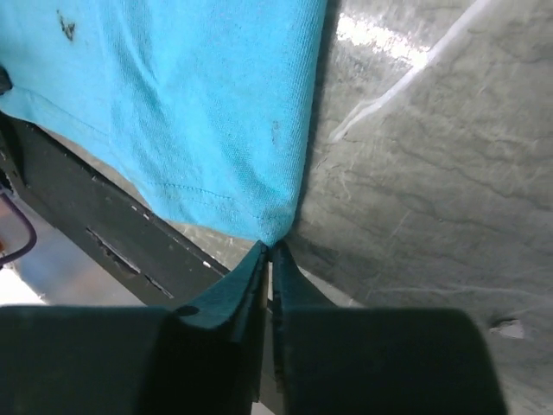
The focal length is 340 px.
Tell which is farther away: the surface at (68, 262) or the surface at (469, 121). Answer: the surface at (68, 262)
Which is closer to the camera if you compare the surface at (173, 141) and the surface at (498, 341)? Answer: the surface at (498, 341)
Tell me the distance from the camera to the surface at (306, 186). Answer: 124 millimeters
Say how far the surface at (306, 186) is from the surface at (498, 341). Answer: 82 millimeters
